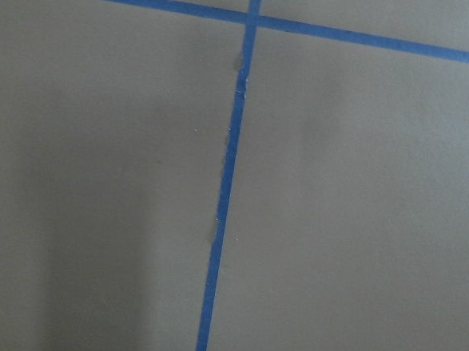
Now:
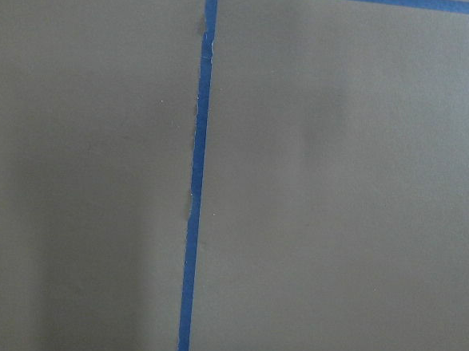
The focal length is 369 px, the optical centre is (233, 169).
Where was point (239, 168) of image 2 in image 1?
[263, 197]
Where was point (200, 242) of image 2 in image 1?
[222, 266]
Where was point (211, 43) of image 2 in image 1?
[245, 79]
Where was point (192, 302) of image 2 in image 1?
[210, 323]
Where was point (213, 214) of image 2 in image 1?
[236, 240]
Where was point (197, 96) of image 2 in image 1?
[229, 127]
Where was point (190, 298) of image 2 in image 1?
[209, 319]
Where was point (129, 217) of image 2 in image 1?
[157, 237]
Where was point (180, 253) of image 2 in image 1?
[202, 274]
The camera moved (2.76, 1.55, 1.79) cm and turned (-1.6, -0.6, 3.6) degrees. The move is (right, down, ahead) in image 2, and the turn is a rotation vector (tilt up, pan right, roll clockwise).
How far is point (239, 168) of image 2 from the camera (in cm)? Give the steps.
In image 1: (263, 197)
Lens distortion: small
Without the rotation = (263, 197) rotated by (1.6, 0.6, -3.6) degrees = (268, 185)
Parallax in x = 268 − 239 = 29 px
Pixels from centre = 268 − 233 = 35 px
Depth = (focal length × move right − pixels from centre × move ahead) ÷ parallax = (369 × 2.76 − 35 × 1.79) ÷ 29 = (1018.44 − 62.65) ÷ 29 = 955.79 ÷ 29 = 33.0 cm
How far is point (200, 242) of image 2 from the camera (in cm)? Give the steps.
In image 1: (222, 266)
Lens distortion: small
Without the rotation = (222, 266) rotated by (1.6, 0.6, -3.6) degrees = (232, 255)
Parallax in x = 232 − 200 = 32 px
Pixels from centre = 232 − 233 = -1 px
Depth = (focal length × move right − pixels from centre × move ahead) ÷ parallax = (369 × 2.76 − (-1) × 1.79) ÷ 32 = (1018.44 − (-1.79)) ÷ 32 = 1020.23 ÷ 32 = 31.9 cm
